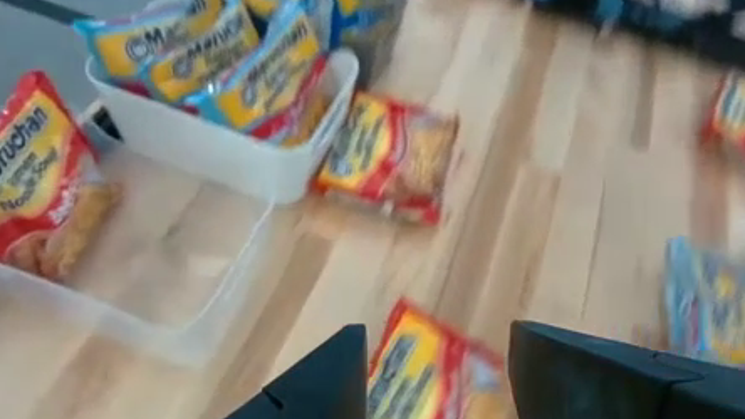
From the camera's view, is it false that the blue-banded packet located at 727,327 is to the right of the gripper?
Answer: no
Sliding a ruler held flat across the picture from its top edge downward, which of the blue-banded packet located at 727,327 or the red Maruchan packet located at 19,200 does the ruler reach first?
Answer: the red Maruchan packet
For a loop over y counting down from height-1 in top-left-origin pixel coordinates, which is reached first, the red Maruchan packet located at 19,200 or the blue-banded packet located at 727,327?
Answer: the blue-banded packet
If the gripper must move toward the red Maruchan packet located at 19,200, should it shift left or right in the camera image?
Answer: left
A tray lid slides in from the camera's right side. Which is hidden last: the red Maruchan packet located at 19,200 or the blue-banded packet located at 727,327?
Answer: the red Maruchan packet
